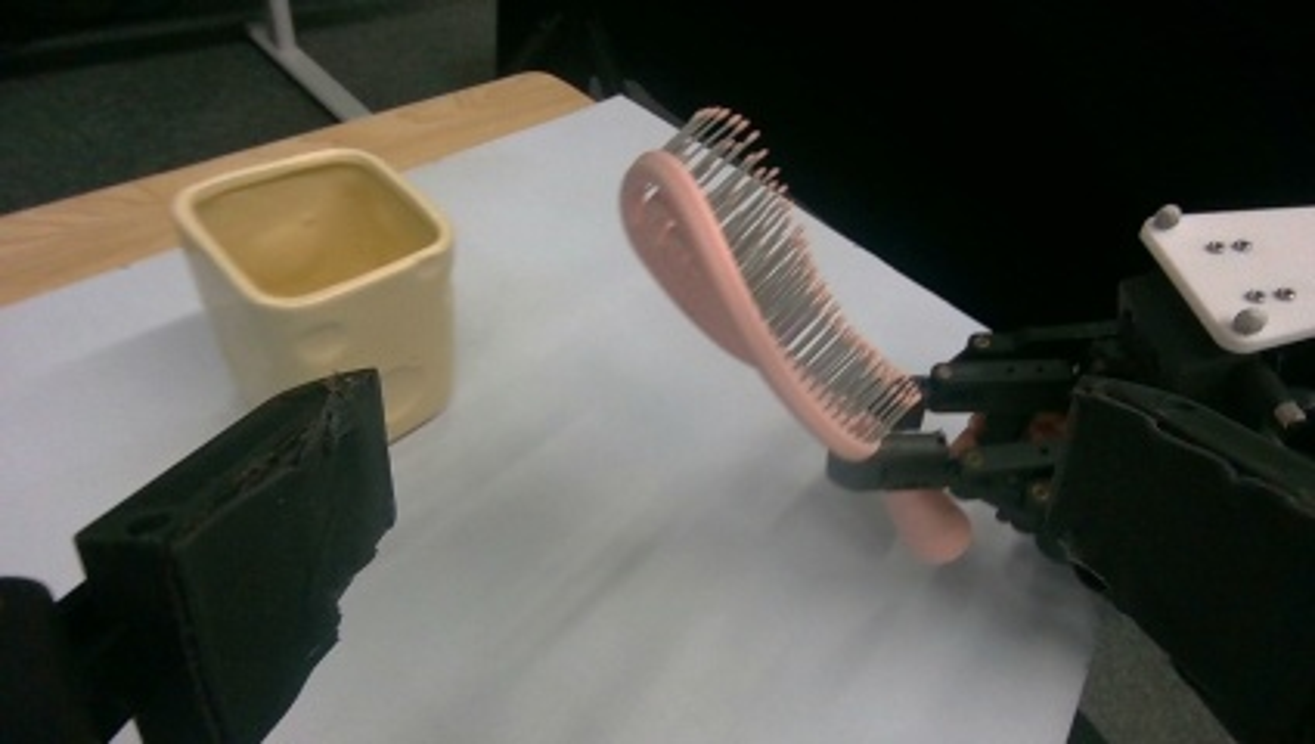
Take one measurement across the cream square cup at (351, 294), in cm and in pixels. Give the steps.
Real size ≈ 10.0 cm
Endpoints: (215, 329), (452, 270)
Size in the image = √((452 - 215)² + (329 - 270)²) = 244 px
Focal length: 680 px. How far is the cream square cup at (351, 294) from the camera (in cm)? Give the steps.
Depth = focal length · real size / size in the image = 680 · 10.0 / 244 = 27.9 cm
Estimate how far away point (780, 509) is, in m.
0.349
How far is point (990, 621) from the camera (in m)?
0.334
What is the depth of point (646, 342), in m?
0.406
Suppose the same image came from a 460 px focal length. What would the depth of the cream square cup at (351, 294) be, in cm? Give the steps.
Depth = focal length · real size / size in the image = 460 · 10.0 / 244 = 18.9 cm
